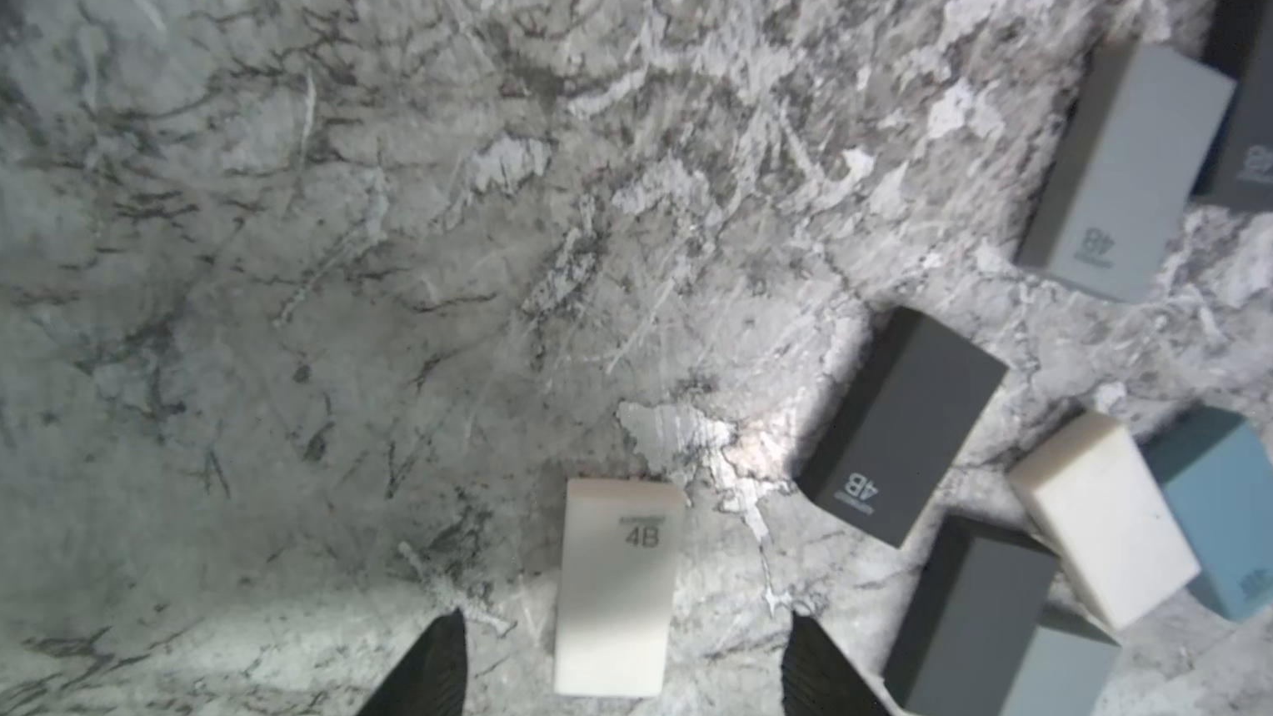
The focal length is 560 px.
| the white eraser span across (inches) | 1 |
| object length the white eraser (inches) | 2 |
| the white eraser camera distance (inches) | 5 |
